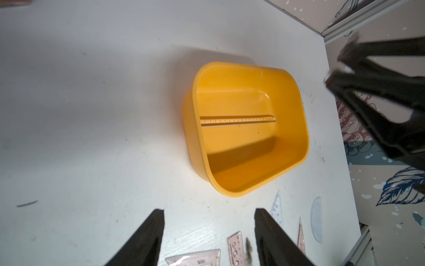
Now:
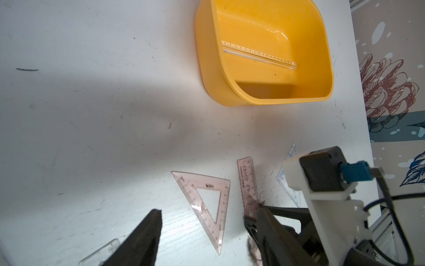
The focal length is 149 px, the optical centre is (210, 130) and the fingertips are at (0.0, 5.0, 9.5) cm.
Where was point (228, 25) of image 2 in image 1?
[213, 99]
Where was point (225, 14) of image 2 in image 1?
[209, 91]
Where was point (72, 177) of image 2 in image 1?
out of view
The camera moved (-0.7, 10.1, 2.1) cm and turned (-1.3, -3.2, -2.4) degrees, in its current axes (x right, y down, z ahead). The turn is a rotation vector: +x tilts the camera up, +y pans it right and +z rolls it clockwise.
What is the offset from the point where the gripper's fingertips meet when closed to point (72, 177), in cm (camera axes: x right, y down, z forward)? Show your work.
Match in image 1: out of view, so can't triangulate
Depth by eye: about 13.3 cm
Right of the camera: about -12.3 cm
Down from the camera: about 3.9 cm
From the fingertips = (right, down, depth) - fingertips = (-12.3, 3.9, 13.3) - (0.0, 5.0, 9.5) = (-12.3, -1.1, 3.8) cm
Between the fingers? no
